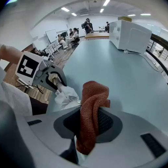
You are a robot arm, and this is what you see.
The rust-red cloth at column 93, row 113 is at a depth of 0.09 m.
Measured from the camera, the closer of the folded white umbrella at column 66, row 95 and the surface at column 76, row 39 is the folded white umbrella at column 66, row 95.
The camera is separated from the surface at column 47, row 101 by 1.27 m.
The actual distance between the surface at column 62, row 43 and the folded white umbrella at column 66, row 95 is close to 4.54 m.
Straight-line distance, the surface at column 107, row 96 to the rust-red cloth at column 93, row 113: 0.05 m.
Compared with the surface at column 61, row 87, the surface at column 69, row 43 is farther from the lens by 2.68 m.
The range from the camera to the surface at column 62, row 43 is 3.06 m.
